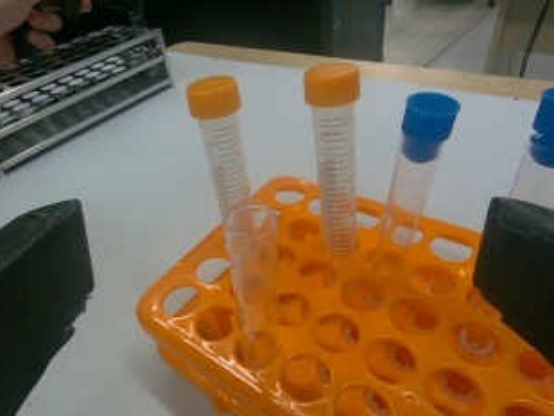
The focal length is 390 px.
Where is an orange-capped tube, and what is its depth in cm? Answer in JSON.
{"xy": [332, 79], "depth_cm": 14.1}
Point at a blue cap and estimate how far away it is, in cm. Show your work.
Position in the image: (432, 108)
Edge pixels: (420, 161), (436, 93)
Size in pixels = √((436 - 420)² + (161 - 93)²) = 70 px
Physical size ≈ 2.3 cm
Distance = focal length · physical size / size in pixels = 390 · 2.3 / 70 = 12.8 cm
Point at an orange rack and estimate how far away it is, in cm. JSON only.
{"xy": [404, 359], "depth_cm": 14.7}
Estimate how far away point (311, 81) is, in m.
0.14
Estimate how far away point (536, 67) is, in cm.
129.7
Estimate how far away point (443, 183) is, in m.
0.29
